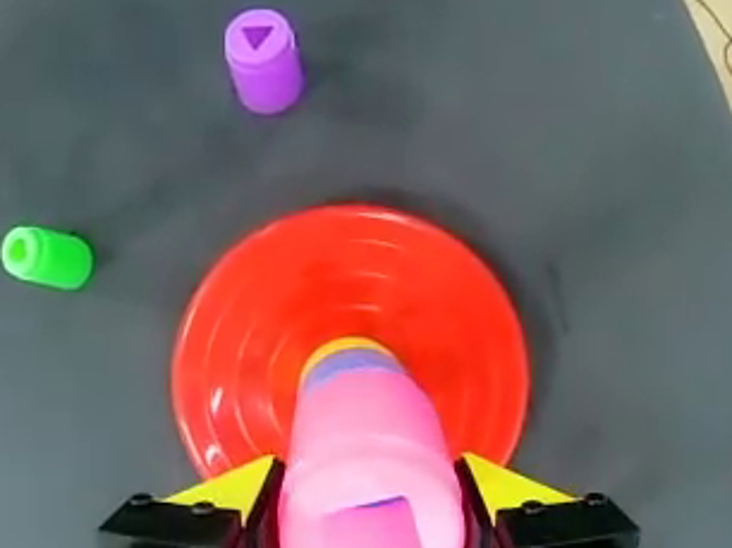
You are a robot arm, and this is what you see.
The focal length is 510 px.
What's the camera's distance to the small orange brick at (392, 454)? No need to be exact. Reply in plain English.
I can't answer that: there isn't a small orange brick in the photo.

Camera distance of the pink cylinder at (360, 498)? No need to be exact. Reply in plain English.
Depth: 94mm.

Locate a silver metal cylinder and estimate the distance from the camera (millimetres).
This photo doesn't show any silver metal cylinder.

